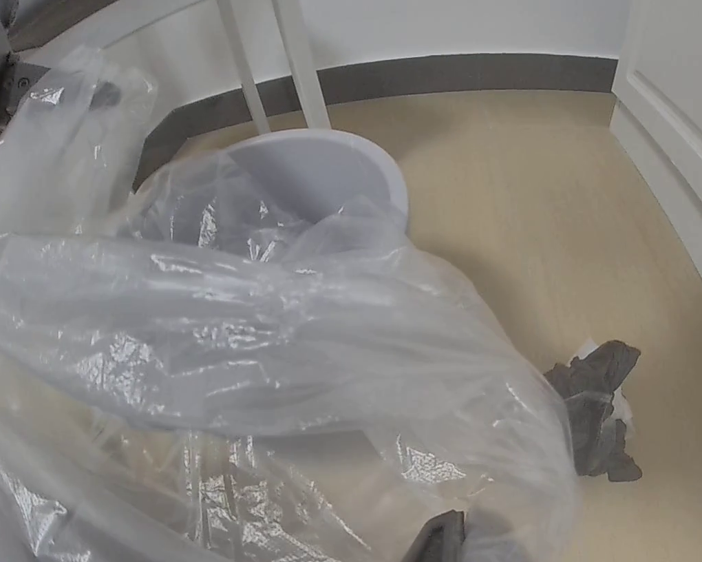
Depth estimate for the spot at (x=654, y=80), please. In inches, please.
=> 15.7
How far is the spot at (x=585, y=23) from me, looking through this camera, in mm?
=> 610
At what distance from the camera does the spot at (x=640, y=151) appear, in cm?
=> 48.9
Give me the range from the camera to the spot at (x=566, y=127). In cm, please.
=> 63.4
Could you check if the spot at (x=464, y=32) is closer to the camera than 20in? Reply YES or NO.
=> NO
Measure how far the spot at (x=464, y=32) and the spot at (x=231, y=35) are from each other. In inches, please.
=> 19.4
